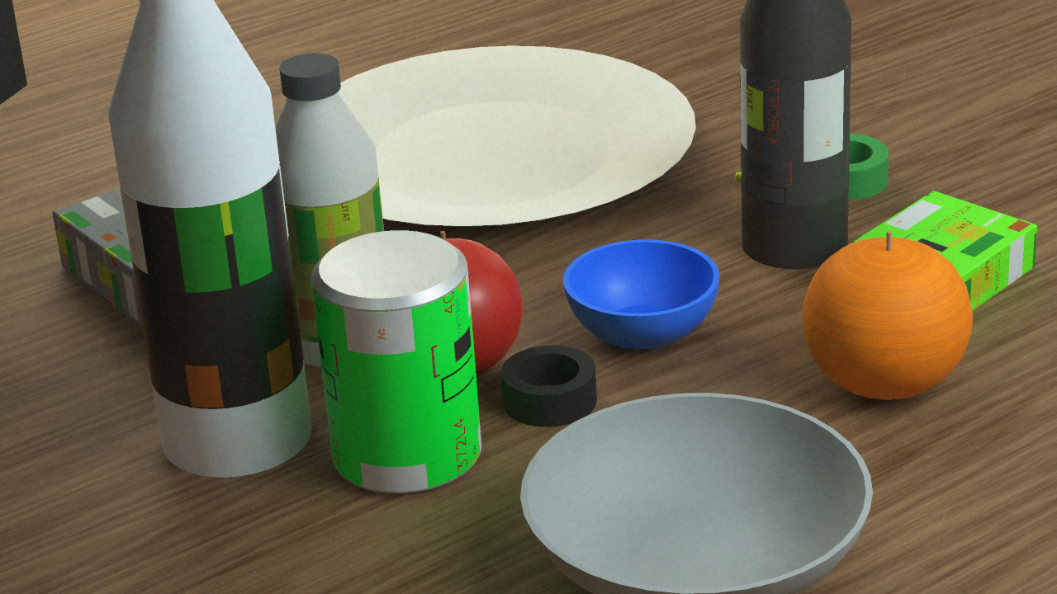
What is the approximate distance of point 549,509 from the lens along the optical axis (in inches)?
40.93

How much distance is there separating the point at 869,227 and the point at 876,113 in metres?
0.153

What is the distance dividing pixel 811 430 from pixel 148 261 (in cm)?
32.1

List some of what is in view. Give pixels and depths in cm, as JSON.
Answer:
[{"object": "bowl", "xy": [642, 291], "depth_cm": 123.8}]

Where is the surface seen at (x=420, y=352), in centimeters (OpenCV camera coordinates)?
(-5.0, 2.6, 105.6)

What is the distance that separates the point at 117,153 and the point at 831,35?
1.277 ft

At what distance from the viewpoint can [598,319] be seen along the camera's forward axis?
1177mm

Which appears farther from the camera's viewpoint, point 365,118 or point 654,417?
point 365,118

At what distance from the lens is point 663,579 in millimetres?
1021

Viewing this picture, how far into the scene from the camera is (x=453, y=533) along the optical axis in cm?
106.7

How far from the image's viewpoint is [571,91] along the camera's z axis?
1.469 metres

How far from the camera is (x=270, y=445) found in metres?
1.118

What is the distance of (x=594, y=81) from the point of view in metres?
1.471

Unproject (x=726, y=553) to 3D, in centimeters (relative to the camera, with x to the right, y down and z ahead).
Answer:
(9.0, 11.7, 103.5)

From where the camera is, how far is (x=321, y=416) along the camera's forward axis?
1.163 metres

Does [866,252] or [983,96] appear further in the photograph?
[983,96]

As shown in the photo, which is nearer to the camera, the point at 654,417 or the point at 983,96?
the point at 654,417

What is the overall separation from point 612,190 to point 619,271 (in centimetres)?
10.2
